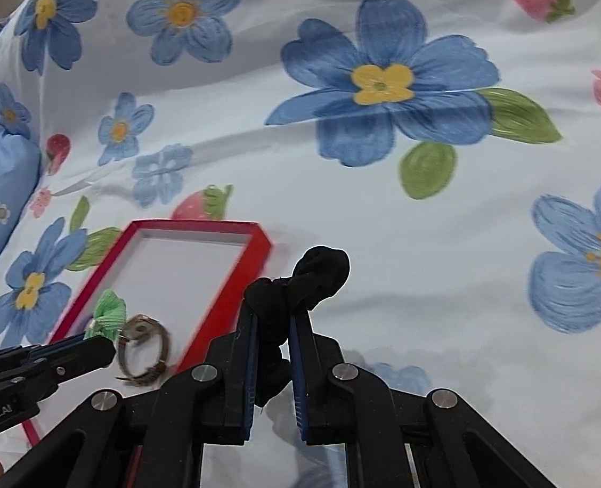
the depth at the black fabric scrunchie at <316, 275> (centimeters)?
Answer:
13.4 centimeters.
Under 24 centimeters from the camera, the spot at <43, 57>?
Answer:
No.
Estimate depth: the spot at <455, 91>. (Unit: centimeters)
Answer:
30.1 centimeters.
What is the distance between the camera and the spot at <390, 461> (centimeters)?
Answer:
5.0 centimeters.
Estimate the camera's range to the spot at <386, 83>. (Unit: centimeters)
Answer:
34.8 centimeters.
The spot at <488, 111> — depth (centimeters)?
Answer:
27.1 centimeters.
What is the distance between the camera and the spot at <119, 179> (centimeters)?
Answer:
44.0 centimeters.
